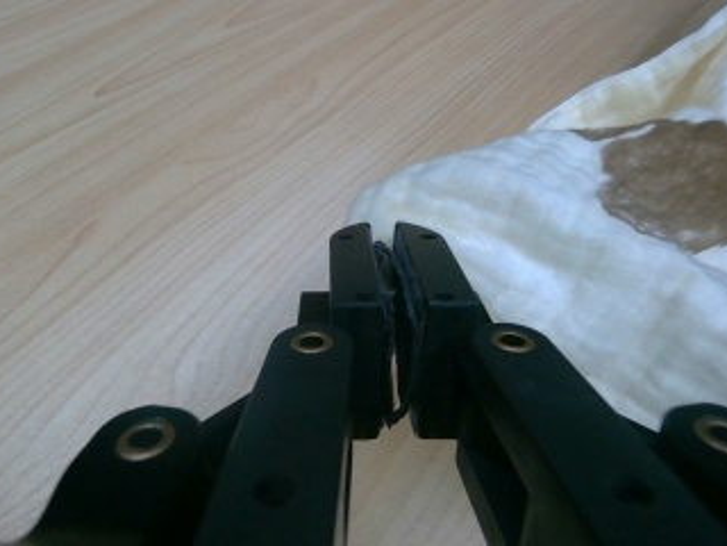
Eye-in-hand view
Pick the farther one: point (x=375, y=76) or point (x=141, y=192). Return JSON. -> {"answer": "point (x=375, y=76)"}
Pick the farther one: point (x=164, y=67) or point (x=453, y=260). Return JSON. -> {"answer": "point (x=164, y=67)"}
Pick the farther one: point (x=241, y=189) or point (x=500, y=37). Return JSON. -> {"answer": "point (x=500, y=37)"}
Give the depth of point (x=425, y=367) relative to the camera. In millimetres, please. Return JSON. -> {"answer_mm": 84}
